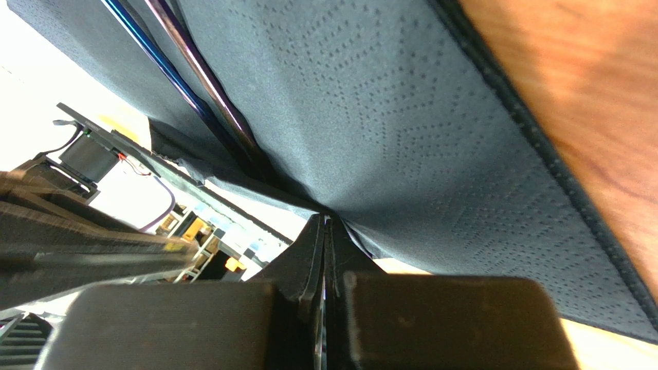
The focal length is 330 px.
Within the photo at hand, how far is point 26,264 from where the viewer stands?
0.115 m

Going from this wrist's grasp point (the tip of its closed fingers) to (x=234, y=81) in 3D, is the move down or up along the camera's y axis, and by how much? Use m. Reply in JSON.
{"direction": "up", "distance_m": 0.045}

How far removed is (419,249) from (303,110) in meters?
0.068

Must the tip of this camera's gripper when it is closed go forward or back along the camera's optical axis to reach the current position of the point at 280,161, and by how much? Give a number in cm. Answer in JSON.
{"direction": "back", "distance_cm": 2.1}

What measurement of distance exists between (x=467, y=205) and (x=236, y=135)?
8.7 centimetres

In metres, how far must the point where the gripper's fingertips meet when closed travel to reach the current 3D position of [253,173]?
0.043

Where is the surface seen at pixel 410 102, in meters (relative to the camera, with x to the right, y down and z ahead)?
(0.014, -0.014, 0.056)

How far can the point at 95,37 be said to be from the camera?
129 millimetres

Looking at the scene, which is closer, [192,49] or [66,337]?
[66,337]

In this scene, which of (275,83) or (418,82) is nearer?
(418,82)

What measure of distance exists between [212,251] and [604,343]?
4413 millimetres

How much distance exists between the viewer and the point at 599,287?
0.069 m

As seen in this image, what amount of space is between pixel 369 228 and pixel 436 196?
5.8 cm

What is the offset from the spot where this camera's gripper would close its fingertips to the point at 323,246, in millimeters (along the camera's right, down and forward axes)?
(0, 3, -45)

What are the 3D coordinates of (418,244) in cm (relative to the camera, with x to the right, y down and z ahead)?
(3.2, 2.1, 11.4)

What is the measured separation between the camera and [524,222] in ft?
0.215

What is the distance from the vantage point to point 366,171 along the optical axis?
8.9 cm

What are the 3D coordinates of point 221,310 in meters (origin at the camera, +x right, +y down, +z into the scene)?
(-0.010, 0.012, 0.032)

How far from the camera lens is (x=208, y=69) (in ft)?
0.313

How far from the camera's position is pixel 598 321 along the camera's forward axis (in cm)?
8.2

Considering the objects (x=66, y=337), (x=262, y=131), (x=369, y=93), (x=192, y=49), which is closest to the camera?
(x=66, y=337)

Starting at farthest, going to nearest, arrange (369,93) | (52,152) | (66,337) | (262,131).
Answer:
1. (52,152)
2. (262,131)
3. (369,93)
4. (66,337)

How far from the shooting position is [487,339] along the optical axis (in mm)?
30

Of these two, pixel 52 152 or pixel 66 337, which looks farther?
pixel 52 152

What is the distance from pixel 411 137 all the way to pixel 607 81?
0.102 feet

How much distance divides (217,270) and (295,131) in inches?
172.38

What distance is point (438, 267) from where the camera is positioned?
12.1 centimetres
